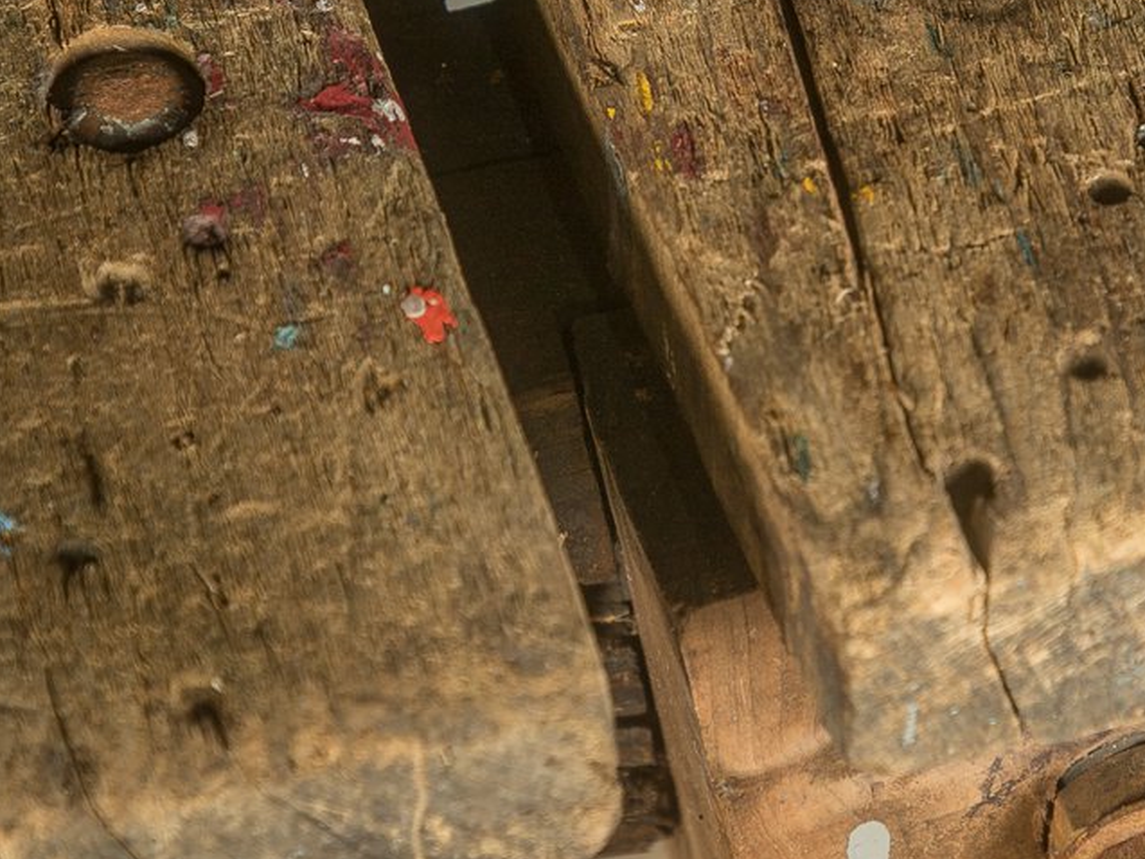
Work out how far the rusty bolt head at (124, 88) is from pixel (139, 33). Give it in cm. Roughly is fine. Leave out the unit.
1

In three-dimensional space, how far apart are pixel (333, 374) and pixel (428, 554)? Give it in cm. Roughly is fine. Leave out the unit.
3

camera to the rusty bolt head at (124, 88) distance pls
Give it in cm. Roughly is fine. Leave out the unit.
53

